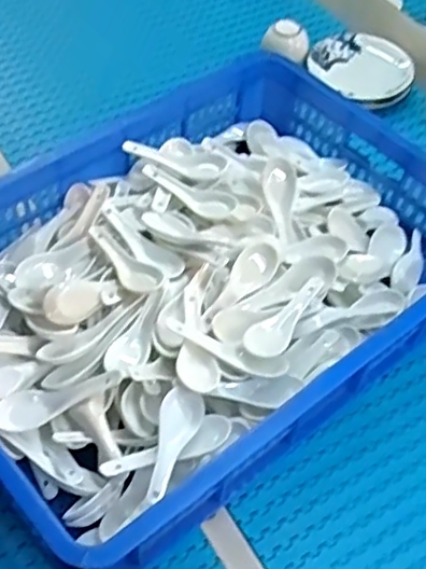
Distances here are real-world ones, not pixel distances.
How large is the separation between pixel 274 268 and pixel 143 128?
0.258 metres

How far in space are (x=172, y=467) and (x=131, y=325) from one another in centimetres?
15.6

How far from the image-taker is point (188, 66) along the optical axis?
1.068 metres

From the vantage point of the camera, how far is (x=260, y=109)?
936 millimetres

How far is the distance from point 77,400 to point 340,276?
0.315 m

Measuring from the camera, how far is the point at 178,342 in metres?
0.640

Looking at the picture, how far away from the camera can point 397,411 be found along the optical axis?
2.249 ft

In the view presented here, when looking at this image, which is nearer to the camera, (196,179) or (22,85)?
(196,179)

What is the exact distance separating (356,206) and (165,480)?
0.417 metres

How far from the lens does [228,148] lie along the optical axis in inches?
35.41

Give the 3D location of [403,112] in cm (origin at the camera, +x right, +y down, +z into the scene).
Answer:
(27.3, -24.0, 99.9)

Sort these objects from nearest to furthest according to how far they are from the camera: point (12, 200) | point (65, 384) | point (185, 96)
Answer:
1. point (65, 384)
2. point (12, 200)
3. point (185, 96)

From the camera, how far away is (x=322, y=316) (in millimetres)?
695

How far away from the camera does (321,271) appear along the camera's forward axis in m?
0.703

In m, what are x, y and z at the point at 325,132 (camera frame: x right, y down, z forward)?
(0.144, -0.192, 0.891)

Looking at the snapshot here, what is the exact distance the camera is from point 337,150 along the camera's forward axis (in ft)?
2.917

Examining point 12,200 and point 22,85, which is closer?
point 12,200

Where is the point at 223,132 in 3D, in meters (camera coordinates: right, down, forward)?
(0.013, -0.199, 0.919)

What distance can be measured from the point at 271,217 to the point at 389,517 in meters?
0.350

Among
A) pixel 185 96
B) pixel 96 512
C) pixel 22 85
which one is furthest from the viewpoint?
pixel 22 85

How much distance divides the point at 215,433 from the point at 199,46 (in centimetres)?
70.9

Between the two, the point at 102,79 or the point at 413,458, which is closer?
the point at 413,458

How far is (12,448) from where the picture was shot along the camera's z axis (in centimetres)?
58.6
